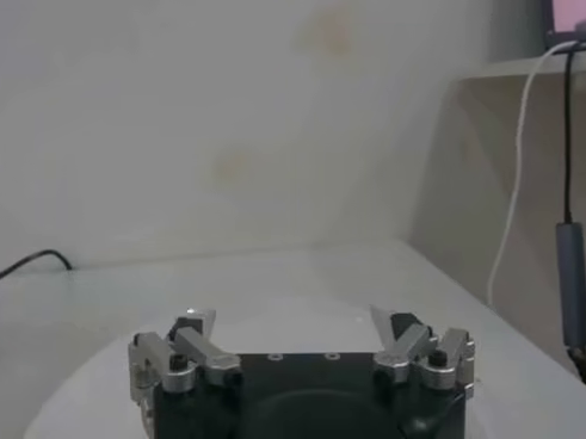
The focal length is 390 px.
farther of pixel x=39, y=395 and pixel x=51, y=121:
pixel x=51, y=121
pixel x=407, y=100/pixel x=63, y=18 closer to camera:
pixel x=63, y=18
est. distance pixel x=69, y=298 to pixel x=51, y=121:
0.253 m
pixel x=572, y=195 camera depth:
0.731 m
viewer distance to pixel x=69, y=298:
0.498 m
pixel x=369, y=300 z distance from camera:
0.481 m
